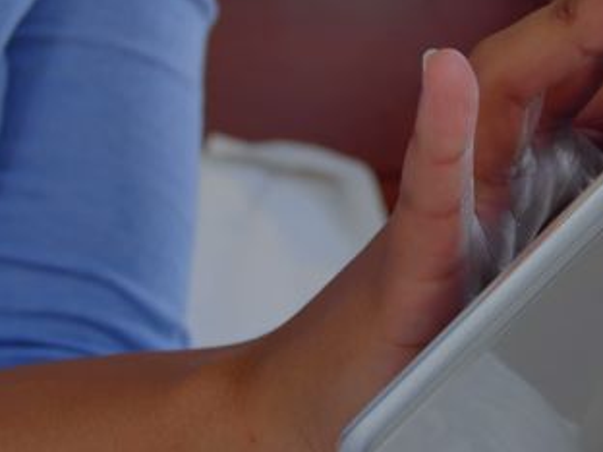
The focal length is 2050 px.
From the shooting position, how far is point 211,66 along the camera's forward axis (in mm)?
2007

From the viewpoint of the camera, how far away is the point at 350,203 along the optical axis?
178 cm

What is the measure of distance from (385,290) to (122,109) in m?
0.46

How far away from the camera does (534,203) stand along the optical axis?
63 cm

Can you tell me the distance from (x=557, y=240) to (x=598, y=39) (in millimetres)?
95

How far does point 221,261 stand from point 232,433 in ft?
3.68

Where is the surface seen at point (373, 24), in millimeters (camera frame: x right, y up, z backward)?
(68, 189, -1933)

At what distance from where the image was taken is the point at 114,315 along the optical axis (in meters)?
0.97

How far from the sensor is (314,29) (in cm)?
196

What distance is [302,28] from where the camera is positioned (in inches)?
77.4

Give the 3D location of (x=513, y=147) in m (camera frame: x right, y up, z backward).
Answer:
(0.06, 0.02, -0.61)

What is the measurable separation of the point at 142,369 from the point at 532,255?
6.4 inches

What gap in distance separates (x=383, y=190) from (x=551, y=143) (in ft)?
4.16

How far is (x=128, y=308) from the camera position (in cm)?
98

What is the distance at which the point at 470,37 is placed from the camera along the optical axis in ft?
6.19

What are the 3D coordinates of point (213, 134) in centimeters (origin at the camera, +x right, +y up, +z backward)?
(-8, 9, -198)

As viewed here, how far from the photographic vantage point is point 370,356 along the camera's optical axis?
1.86 ft
